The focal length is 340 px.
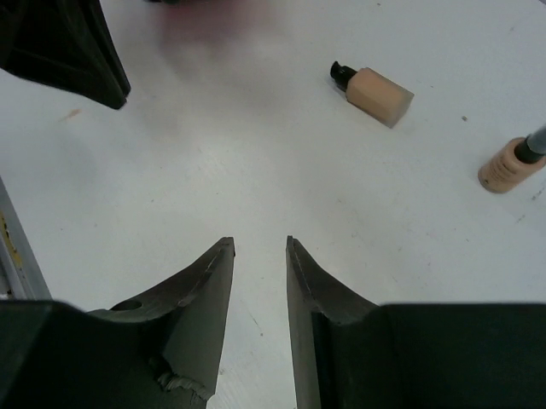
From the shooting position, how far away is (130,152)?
393 millimetres

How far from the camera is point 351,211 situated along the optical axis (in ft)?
1.15

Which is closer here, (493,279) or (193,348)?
(193,348)

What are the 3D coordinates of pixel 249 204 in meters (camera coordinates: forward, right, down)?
(0.360, -0.026, -0.006)

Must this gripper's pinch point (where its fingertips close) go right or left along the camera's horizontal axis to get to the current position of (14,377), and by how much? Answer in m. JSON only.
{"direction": "left", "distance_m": 0.017}

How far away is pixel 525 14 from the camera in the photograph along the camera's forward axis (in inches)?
17.16

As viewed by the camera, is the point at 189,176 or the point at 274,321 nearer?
the point at 274,321

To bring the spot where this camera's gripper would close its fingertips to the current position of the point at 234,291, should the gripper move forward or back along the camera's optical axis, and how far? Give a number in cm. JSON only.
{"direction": "forward", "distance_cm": 17.7}

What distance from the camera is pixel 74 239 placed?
356 millimetres

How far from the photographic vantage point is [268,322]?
1.030 ft

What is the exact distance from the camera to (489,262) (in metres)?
0.32

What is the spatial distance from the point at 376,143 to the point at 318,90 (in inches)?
3.91

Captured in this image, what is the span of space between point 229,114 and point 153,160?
0.345 ft

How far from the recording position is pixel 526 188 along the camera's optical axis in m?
0.35

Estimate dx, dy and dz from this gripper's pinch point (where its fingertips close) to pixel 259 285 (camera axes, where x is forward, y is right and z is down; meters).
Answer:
(0.178, -0.007, 0.057)

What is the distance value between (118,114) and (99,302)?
0.23 metres

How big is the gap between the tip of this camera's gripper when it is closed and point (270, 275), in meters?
0.19

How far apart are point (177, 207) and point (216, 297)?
0.27 meters

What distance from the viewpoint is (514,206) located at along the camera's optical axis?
342 millimetres

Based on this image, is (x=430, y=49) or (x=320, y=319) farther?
(x=430, y=49)

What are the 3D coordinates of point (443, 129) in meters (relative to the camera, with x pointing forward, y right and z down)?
(0.381, 0.195, -0.092)

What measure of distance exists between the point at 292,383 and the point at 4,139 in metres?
0.44

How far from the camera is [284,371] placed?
0.975 feet

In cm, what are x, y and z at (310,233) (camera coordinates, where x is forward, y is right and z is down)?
(34.4, 3.8, 2.4)

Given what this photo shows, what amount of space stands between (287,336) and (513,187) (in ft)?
0.89

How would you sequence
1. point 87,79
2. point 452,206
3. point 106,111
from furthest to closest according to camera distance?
1. point 106,111
2. point 452,206
3. point 87,79

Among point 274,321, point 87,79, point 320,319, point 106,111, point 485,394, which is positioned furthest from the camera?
point 106,111
